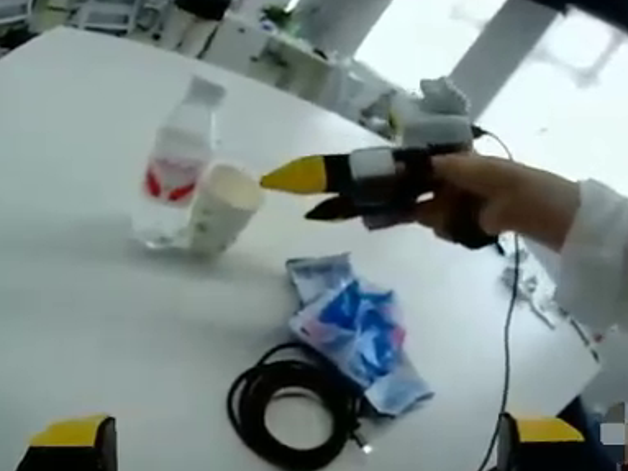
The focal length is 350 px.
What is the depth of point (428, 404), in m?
0.382
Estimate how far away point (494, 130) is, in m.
2.359
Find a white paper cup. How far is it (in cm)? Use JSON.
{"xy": [227, 202], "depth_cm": 31.6}
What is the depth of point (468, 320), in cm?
59.6
